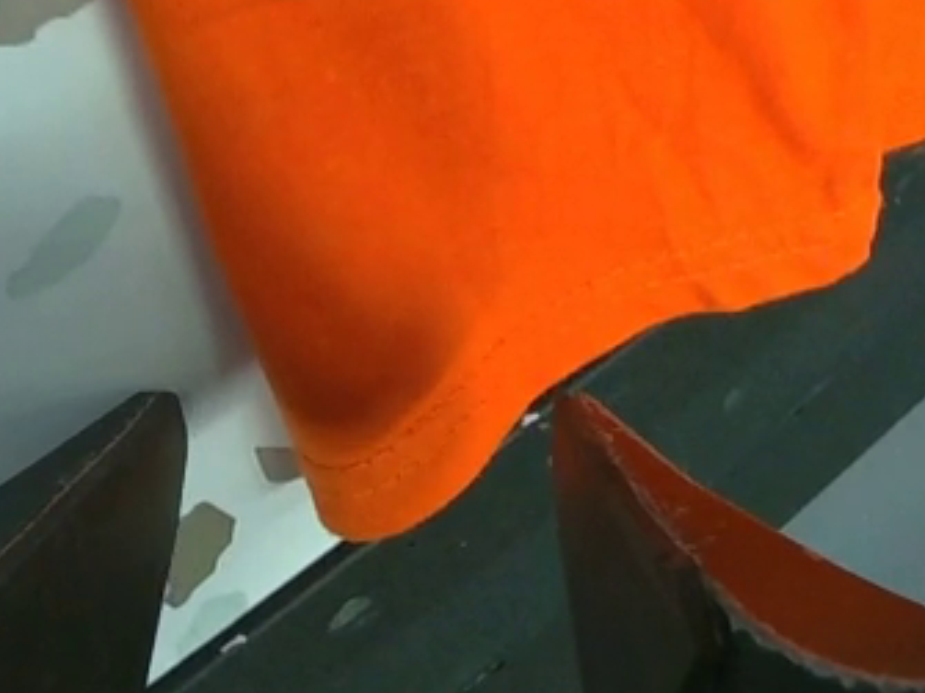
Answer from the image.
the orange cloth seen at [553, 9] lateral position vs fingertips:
Right by 1 inch
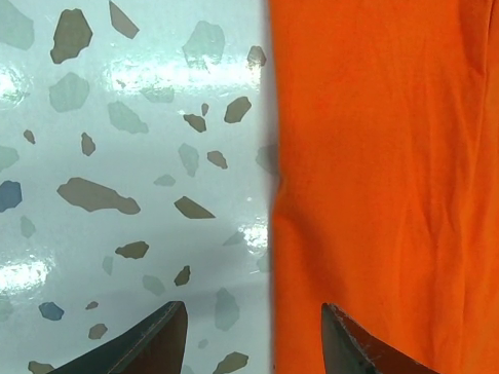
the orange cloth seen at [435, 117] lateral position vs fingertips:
Right by 4 inches
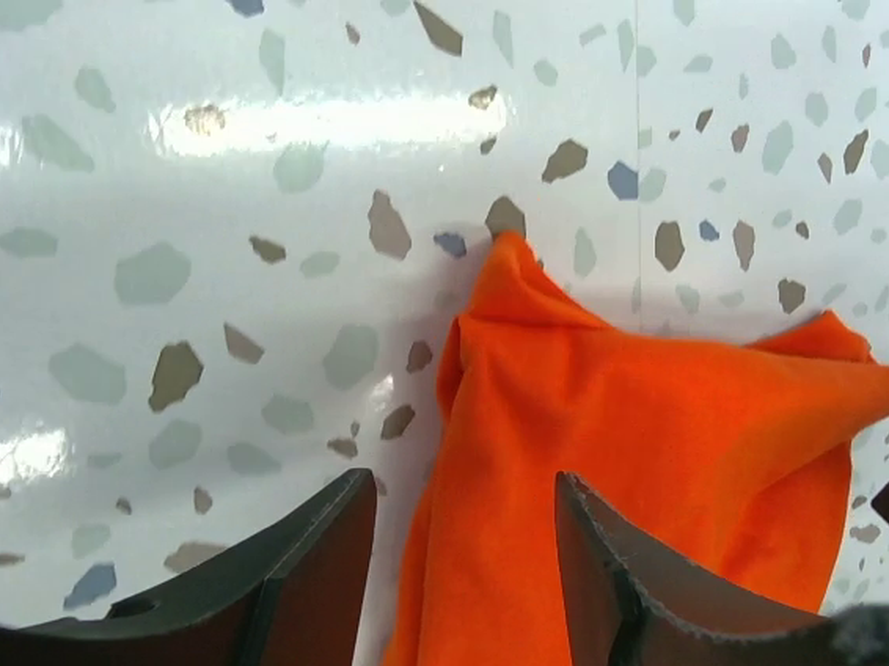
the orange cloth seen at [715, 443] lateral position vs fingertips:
Right by 3 inches
